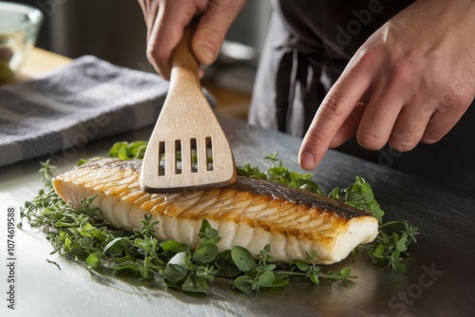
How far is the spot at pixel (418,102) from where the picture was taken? 0.859 m
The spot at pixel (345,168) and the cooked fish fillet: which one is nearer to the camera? the cooked fish fillet
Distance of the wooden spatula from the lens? 0.871 m
